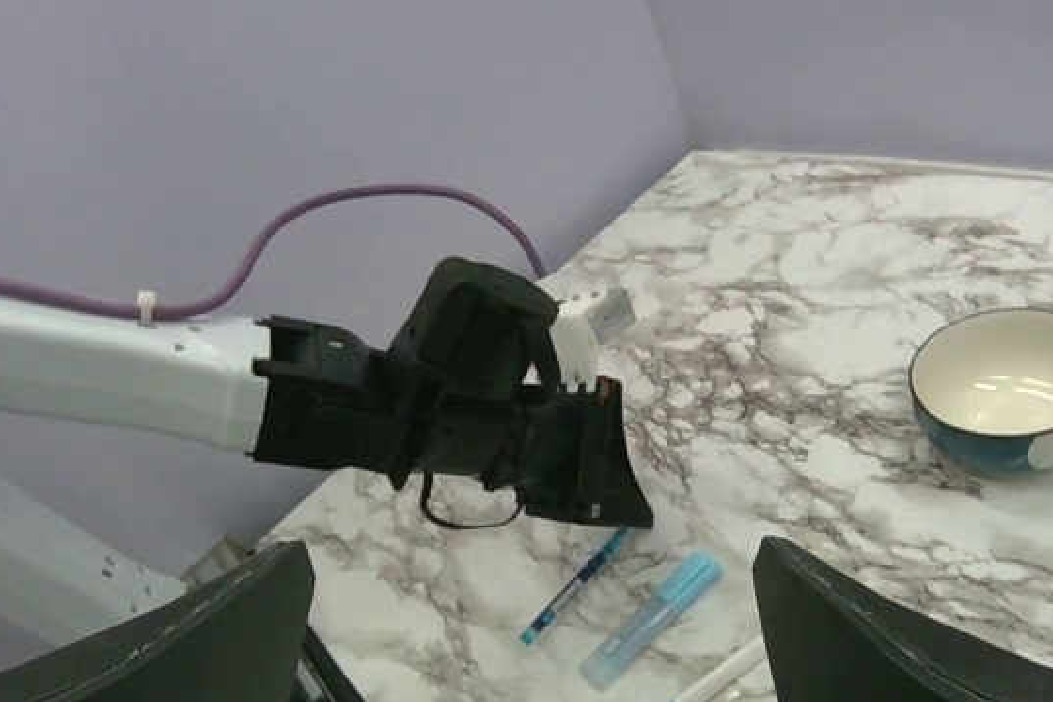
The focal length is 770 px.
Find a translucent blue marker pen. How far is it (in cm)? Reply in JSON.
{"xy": [699, 571], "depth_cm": 52.3}
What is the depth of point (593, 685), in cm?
51.5
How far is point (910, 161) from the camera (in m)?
0.762
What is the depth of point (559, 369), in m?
0.443
